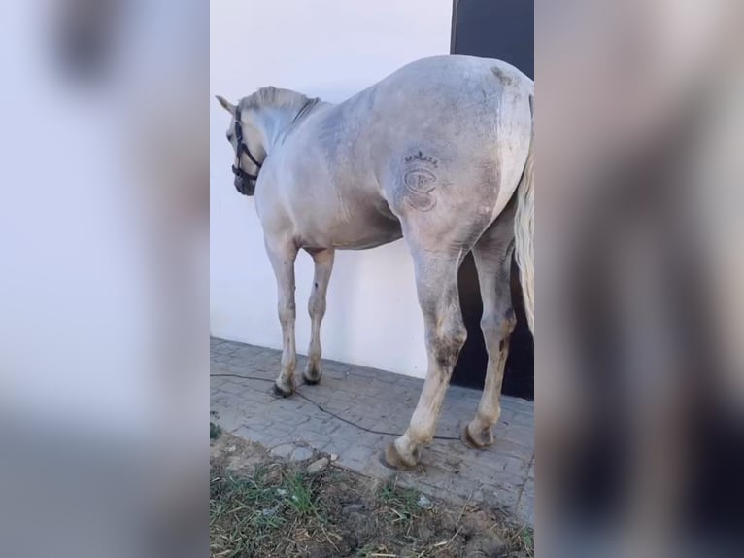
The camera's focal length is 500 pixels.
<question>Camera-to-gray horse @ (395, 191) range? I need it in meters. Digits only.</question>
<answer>2.11</answer>
